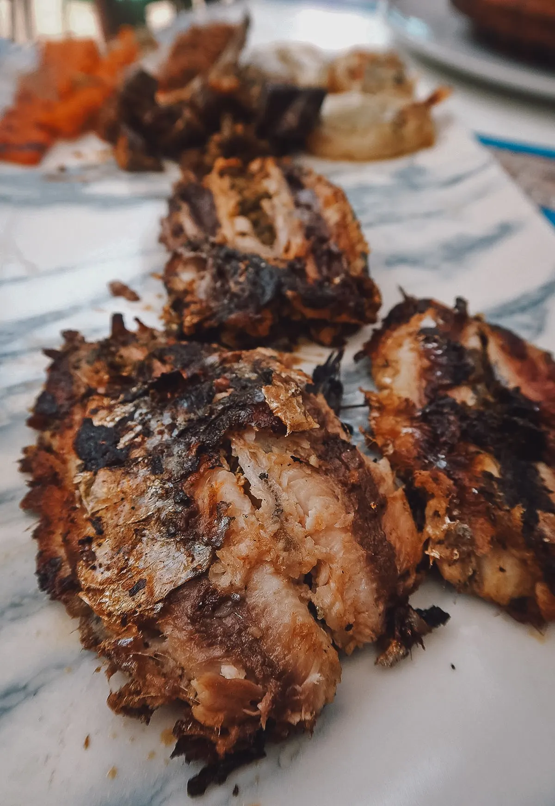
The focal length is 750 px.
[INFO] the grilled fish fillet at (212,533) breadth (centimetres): 7.5
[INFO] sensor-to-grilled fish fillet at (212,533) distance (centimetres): 12.1
